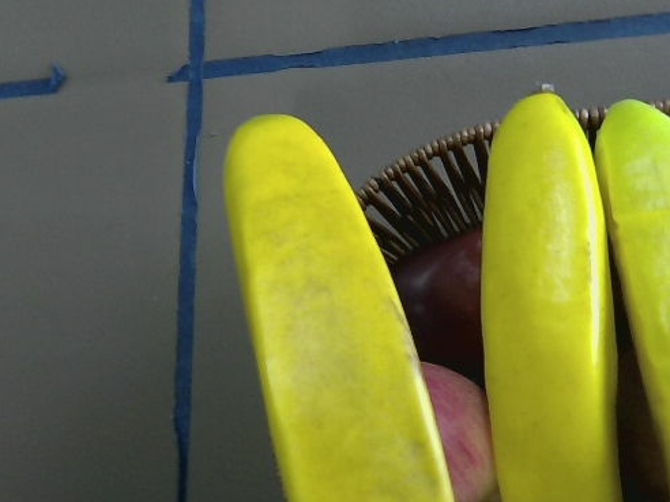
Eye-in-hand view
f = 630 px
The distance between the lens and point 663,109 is 0.24 m.
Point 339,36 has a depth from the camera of 0.33 m.
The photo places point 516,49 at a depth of 0.31 m.
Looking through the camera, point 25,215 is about 0.37 m away.
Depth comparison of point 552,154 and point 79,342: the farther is point 79,342.
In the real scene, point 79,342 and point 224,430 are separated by 0.10 m, point to point.
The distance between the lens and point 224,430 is 0.33 m.
